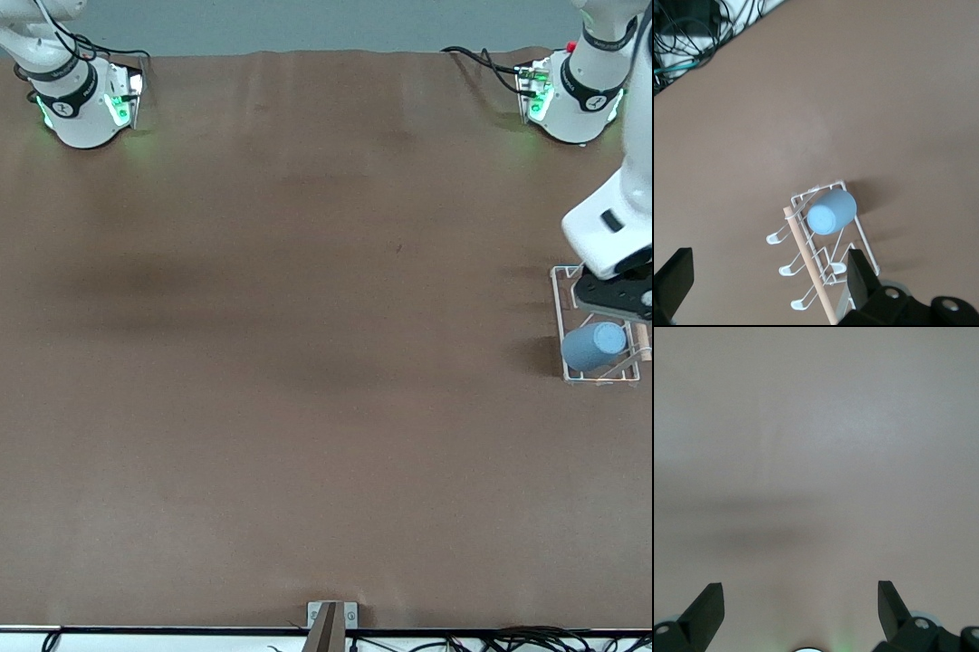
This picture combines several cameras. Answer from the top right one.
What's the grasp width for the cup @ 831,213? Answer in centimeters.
6.4 centimeters

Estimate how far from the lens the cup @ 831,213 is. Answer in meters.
0.443 meters

